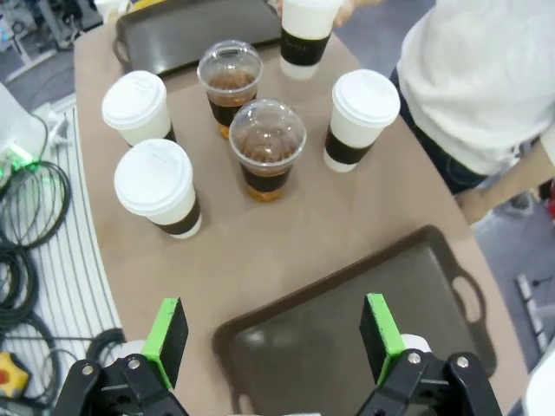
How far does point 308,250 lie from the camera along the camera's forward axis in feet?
1.52

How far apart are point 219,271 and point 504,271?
173.1 centimetres

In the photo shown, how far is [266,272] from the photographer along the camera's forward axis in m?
0.45

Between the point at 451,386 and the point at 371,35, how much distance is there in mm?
2307

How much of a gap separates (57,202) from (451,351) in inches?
33.58

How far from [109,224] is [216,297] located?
212mm

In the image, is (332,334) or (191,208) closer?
(191,208)

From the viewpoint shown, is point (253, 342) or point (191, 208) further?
point (253, 342)

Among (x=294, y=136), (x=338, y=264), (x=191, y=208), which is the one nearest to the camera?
(x=294, y=136)

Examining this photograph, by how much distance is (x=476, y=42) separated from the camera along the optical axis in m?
0.38

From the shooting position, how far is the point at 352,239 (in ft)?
1.56

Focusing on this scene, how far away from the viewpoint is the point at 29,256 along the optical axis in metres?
0.55

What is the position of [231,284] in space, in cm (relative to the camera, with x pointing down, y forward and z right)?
(9.9, 44.2, -6.8)

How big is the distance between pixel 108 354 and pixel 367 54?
2.06m

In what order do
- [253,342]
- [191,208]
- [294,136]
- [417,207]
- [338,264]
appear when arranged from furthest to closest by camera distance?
1. [417,207]
2. [338,264]
3. [253,342]
4. [191,208]
5. [294,136]

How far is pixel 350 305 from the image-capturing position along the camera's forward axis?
43.9 cm

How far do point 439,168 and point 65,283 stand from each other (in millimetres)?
851

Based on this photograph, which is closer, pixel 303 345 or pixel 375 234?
pixel 303 345

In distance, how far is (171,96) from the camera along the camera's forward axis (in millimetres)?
550

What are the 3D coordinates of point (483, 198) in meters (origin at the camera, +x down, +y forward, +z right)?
(-0.040, 0.598, 0.457)

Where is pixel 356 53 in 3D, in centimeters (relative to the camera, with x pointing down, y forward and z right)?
(-104.8, 179.6, 50.4)

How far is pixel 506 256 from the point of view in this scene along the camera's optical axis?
1493mm

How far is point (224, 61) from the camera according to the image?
36.8 centimetres
